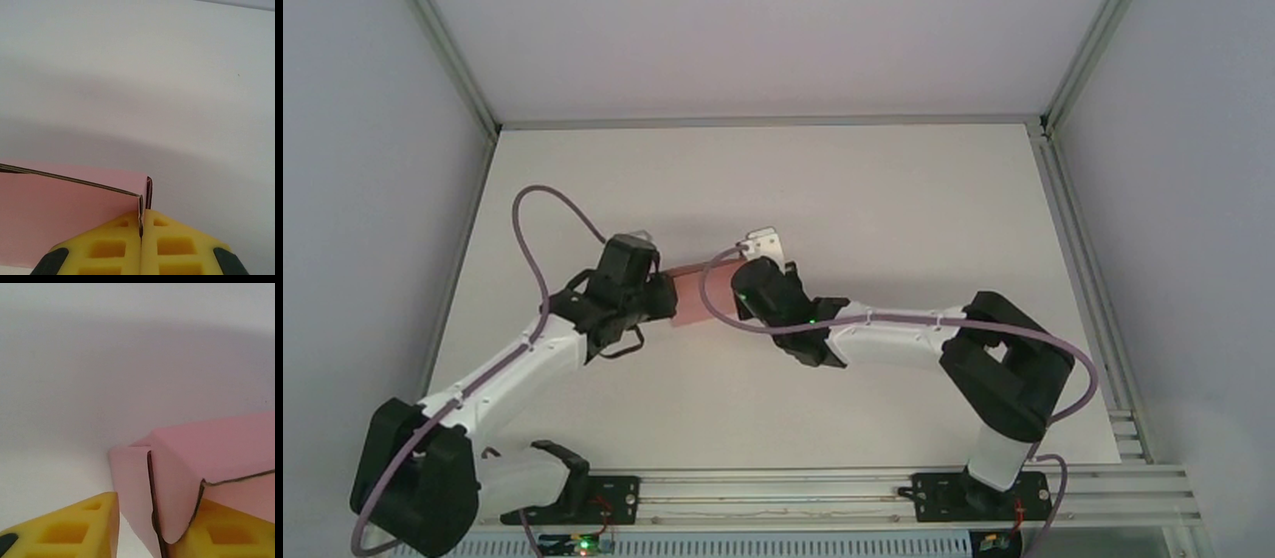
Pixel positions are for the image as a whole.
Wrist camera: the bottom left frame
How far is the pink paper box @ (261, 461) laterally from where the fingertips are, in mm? right 29
